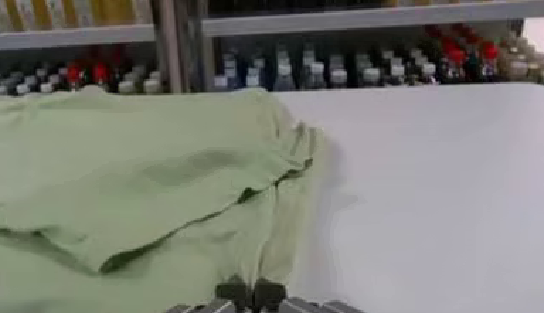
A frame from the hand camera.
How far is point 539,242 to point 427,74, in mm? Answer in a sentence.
Measured in 3D, the distance from point 539,242 to point 427,74 is 986 mm.
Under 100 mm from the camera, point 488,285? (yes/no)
no
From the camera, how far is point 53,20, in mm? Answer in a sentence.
The picture puts point 53,20 at a depth of 1157 mm.
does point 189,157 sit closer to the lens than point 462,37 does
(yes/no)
yes
